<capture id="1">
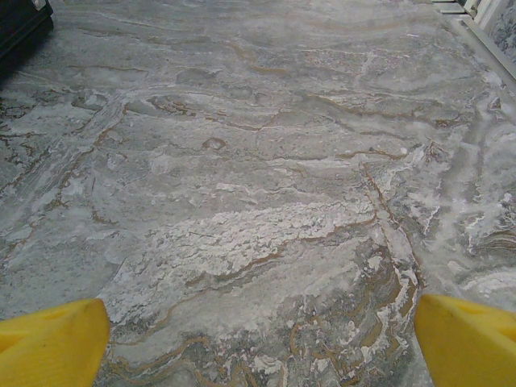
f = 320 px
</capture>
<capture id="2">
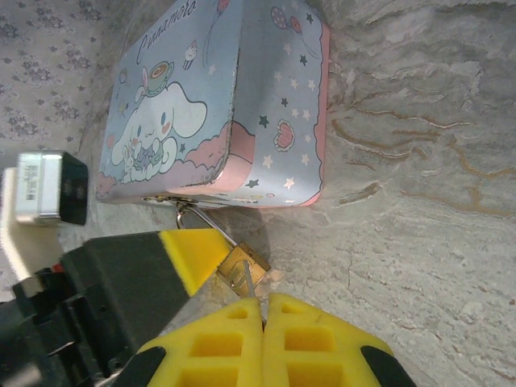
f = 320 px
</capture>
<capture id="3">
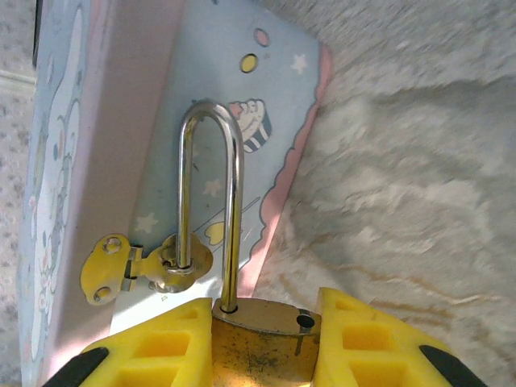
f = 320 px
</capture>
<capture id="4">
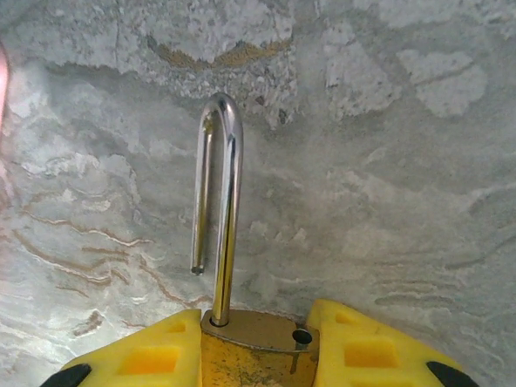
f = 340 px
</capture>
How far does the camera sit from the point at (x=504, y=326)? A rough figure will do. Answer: Approx. 0.08 metres.
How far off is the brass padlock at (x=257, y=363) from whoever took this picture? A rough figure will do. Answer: Approx. 0.07 metres.
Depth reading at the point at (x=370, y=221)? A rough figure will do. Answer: Approx. 0.08 metres.
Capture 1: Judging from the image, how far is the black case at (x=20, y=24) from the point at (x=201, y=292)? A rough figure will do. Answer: Approx. 0.26 metres.
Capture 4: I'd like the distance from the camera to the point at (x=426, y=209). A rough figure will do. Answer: Approx. 0.08 metres.
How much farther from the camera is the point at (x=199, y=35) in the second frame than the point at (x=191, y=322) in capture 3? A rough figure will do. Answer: 0.10 metres.
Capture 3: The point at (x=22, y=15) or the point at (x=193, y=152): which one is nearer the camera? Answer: The point at (x=193, y=152).
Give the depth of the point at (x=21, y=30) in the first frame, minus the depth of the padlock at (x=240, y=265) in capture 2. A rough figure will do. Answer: 0.05 metres.
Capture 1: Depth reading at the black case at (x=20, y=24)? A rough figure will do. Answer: Approx. 0.24 metres.
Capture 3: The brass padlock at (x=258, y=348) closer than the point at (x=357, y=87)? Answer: Yes.
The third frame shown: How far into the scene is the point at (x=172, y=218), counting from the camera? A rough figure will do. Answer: Approx. 0.09 metres.
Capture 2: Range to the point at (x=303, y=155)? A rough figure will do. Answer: Approx. 0.17 metres.
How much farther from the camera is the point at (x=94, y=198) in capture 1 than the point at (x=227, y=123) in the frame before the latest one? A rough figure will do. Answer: 0.11 metres.
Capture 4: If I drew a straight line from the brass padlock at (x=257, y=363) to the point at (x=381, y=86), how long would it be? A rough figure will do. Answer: Approx. 0.07 metres.
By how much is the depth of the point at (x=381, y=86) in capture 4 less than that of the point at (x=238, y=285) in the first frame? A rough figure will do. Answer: 0.08 metres.
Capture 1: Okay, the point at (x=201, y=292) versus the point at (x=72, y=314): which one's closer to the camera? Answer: The point at (x=72, y=314).
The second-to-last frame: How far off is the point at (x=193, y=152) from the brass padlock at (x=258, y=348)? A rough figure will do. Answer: Approx. 0.05 metres.
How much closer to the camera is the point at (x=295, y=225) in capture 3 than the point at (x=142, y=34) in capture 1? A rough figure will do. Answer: 0.16 metres.
